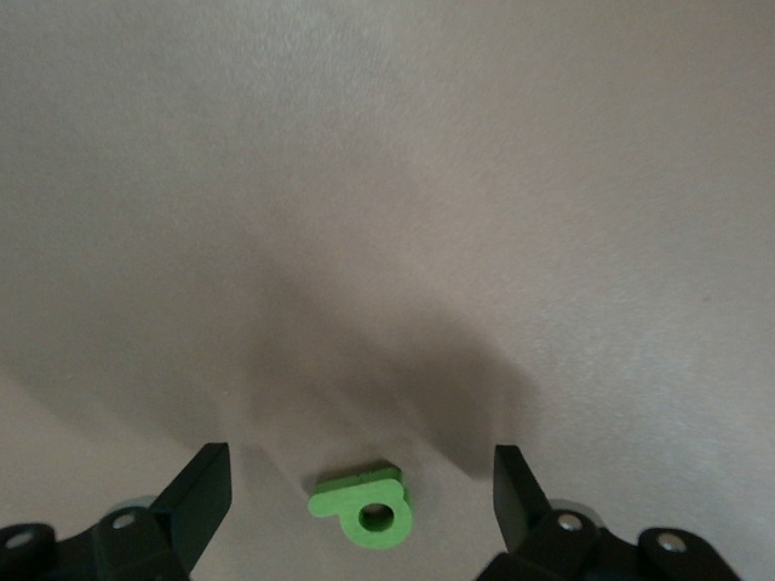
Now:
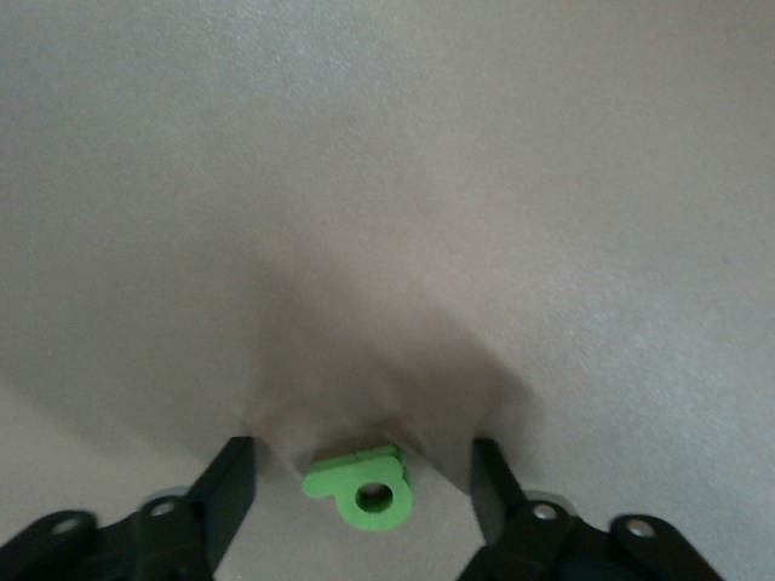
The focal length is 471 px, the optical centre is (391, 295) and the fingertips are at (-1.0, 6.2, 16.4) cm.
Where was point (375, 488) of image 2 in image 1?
[377, 508]
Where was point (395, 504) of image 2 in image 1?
[396, 523]
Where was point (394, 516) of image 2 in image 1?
[395, 534]
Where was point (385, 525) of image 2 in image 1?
[387, 543]
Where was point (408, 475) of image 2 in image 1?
[409, 495]
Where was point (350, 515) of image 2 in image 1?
[353, 533]
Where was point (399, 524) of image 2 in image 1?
[399, 542]
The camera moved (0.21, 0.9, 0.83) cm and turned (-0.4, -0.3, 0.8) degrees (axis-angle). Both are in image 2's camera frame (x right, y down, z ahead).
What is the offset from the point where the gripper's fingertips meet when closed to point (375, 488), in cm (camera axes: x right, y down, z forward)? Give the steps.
In image 1: (377, 508)
Lens distortion: small
With the camera's turn undone = (377, 508) rotated by (0.4, 0.3, -0.8) degrees = (382, 504)
Disparity in y = 504 - 488 = 16 px
Pixels from centre = 504 - 295 = 209 px
Depth = (focal length × move down - pixels from centre × move ahead) / disparity = (471 × 0.9 - 209 × 0.83) / 16 = (423.9 - 173.47) / 16 = 250.43 / 16 = 15.7 cm
Right of the camera = (x - centre x) × depth / focal length = (375 - 391) × 15.7 / 471 = -0.5 cm
Down from the camera = (y - centre y) × depth / focal length = (488 - 295) × 15.7 / 471 = 6.4 cm
From the fingertips = (right, down, depth) - fingertips = (-0.5, 6.4, 15.7) - (-1.0, 6.2, 16.4) = (0.5, 0.2, -0.7) cm
If I closed now, would that point be between the fingertips? yes
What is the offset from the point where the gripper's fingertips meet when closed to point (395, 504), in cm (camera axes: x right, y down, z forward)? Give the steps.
In image 1: (396, 523)
Lens distortion: small, but there's too little parallax to triangulate reliably
Depth by eye ≈ 14.5 cm
Right of the camera = (x - centre x) × depth / focal length = (395 - 391) × 14.5 / 471 = 0.1 cm
Down from the camera = (y - centre y) × depth / focal length = (504 - 295) × 14.5 / 471 = 6.4 cm
From the fingertips = (right, down, depth) - fingertips = (0.1, 6.4, 14.5) - (-1.0, 6.2, 16.4) = (1.1, 0.2, -1.9) cm
If I closed now, would that point be between the fingertips? yes
